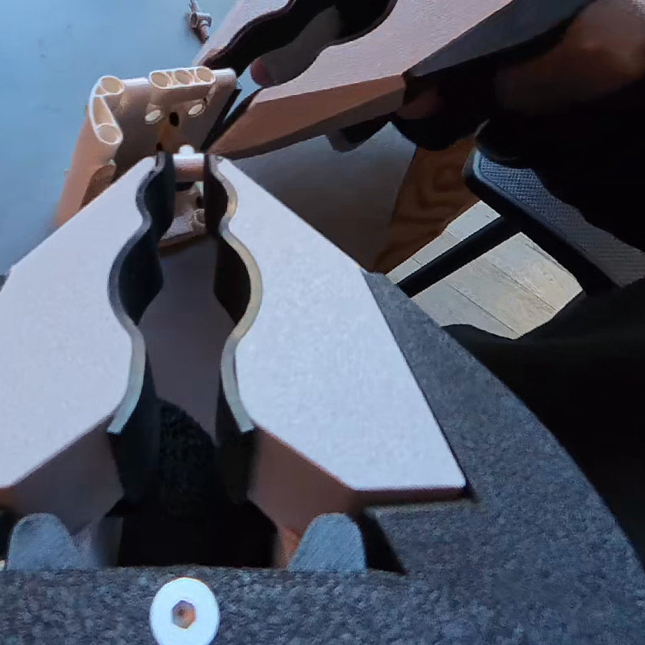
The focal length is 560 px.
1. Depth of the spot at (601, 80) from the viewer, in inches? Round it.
10 inches
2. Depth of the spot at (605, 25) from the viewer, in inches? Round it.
9 inches
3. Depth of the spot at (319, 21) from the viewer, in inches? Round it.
8 inches
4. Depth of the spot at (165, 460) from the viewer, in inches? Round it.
6 inches
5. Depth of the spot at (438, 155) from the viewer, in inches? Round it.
35 inches
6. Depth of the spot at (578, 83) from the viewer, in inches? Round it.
10 inches
